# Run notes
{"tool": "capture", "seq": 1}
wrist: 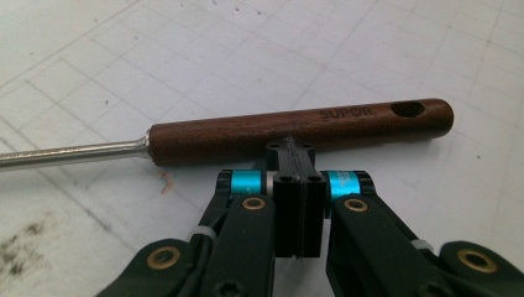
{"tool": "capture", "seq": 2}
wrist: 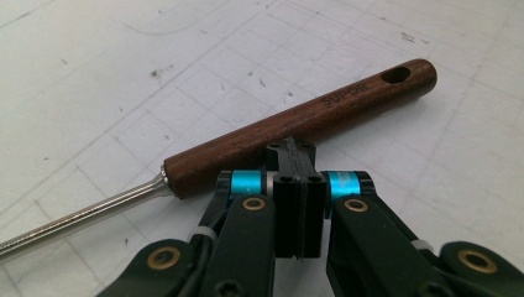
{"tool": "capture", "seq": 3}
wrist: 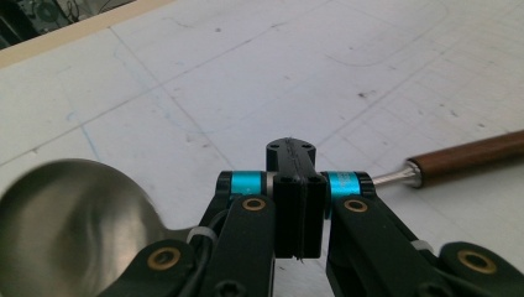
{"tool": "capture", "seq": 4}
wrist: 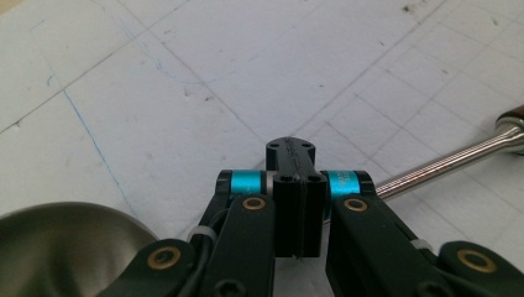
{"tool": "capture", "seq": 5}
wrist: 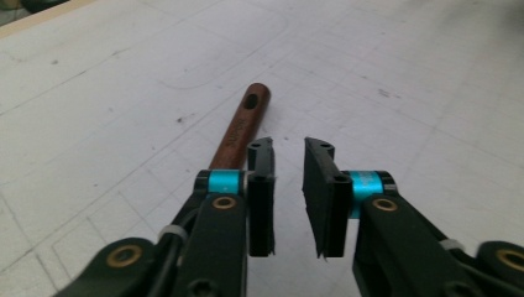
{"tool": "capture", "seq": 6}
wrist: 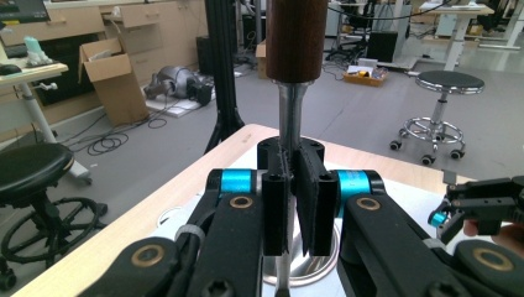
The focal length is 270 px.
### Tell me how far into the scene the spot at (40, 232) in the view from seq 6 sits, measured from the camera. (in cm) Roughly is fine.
106

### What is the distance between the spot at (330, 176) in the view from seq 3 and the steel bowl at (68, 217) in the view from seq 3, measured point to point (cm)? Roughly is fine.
12

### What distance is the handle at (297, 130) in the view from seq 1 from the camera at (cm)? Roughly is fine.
10

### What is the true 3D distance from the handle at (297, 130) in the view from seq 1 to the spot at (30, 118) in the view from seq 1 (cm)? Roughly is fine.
13

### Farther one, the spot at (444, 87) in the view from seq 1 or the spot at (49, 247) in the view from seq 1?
spot at (444, 87) in the view from seq 1

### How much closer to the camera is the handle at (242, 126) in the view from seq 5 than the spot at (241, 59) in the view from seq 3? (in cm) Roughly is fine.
7

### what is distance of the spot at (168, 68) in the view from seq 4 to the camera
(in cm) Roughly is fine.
16

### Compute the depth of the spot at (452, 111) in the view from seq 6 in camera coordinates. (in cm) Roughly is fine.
221

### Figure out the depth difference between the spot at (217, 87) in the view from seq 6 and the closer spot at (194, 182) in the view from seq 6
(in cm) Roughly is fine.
86

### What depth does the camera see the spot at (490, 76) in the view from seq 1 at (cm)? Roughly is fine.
15

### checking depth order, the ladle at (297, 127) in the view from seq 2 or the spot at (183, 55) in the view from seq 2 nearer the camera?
ladle at (297, 127) in the view from seq 2

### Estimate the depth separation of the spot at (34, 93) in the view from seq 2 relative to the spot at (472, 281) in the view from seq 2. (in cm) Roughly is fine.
9

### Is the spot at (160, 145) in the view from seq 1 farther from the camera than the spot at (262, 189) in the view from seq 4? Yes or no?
yes

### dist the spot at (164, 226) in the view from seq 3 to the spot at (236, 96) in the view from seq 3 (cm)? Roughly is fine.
10

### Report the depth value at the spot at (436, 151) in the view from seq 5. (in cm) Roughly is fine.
16

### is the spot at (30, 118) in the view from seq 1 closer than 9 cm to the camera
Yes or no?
no

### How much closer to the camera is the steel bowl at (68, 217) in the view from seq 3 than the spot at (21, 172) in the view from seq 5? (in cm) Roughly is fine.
4

